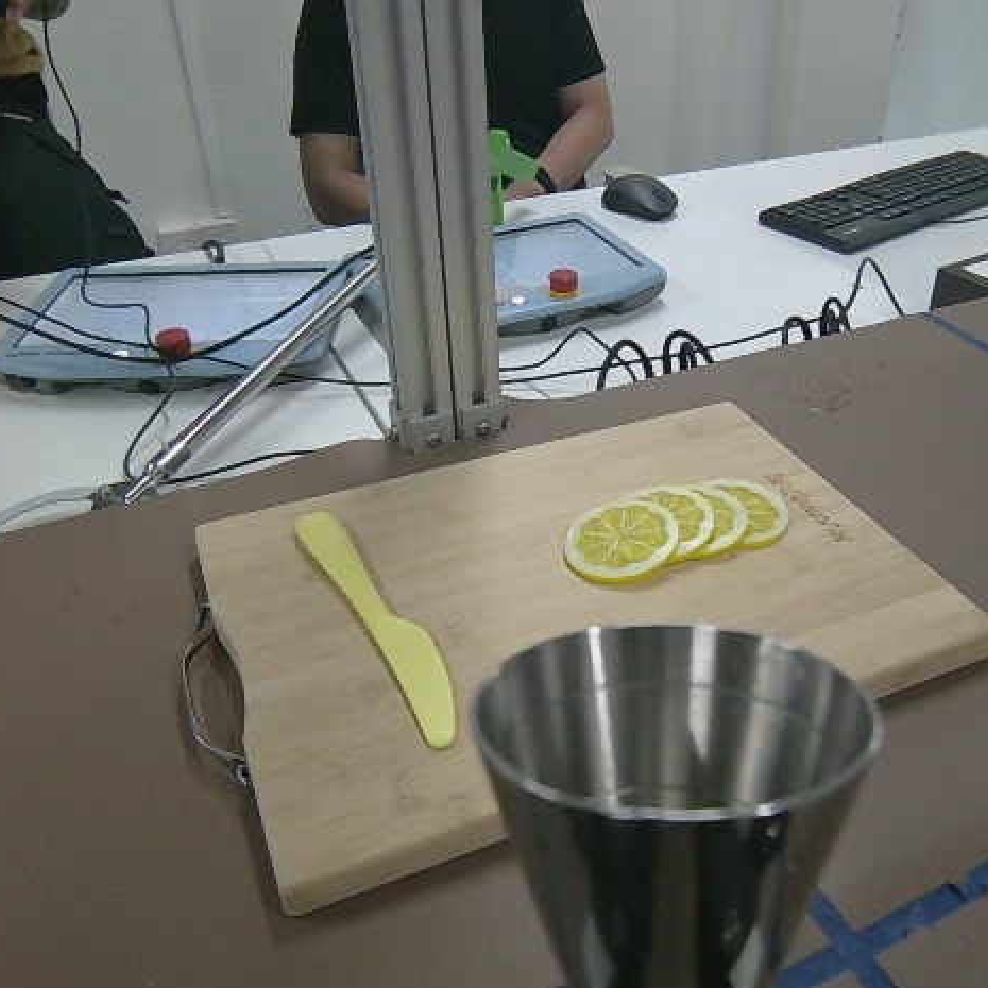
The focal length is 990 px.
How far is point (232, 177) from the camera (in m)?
2.287
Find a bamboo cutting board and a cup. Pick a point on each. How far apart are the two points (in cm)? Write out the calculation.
Bamboo cutting board: pixel (364, 808), depth ≈ 37.0 cm
Cup: pixel (676, 770), depth ≈ 15.0 cm
Difference in the image plane ≈ 12.0 cm
Depth difference = 37.0 - 15.0 = 22.0 cm
Distance = √(difference in the image plane² + depth difference²) = √(12.0² + 22.0²) = 25.1 cm
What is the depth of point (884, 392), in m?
0.674
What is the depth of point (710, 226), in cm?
123.2
